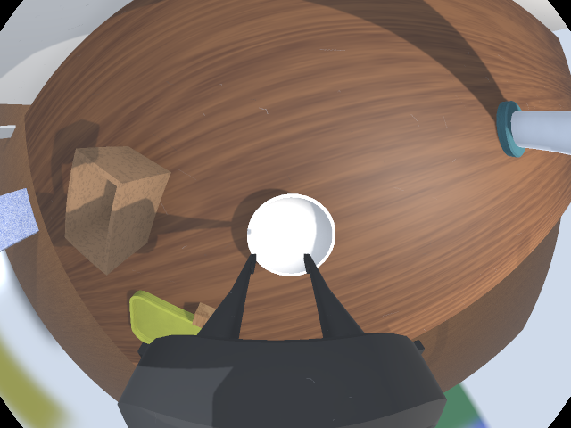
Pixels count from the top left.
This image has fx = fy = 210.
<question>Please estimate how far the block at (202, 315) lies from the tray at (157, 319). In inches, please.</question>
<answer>Approximately 3.9 in.</answer>
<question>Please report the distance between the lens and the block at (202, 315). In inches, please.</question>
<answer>The depth is 8.5 in.</answer>
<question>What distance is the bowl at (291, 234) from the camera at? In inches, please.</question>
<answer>8.2 in or so.</answer>
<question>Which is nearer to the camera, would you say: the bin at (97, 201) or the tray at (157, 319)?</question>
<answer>The bin is closer.</answer>
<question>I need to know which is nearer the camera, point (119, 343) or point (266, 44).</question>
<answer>It looks like point (266, 44) is nearer.</answer>
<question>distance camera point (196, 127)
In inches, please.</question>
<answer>Somewhere near 7.1 in.</answer>
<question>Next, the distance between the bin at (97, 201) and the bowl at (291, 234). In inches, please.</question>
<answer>The distance is about 8.4 in.</answer>
